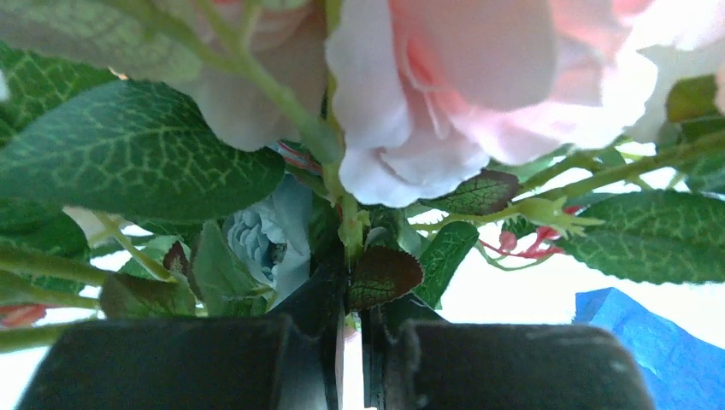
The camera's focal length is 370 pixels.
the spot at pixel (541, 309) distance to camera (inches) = 18.4
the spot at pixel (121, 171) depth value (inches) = 3.2
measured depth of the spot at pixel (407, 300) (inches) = 3.5
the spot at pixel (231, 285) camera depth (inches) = 5.6
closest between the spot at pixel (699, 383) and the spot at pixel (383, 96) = spot at pixel (383, 96)
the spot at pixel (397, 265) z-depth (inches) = 4.2
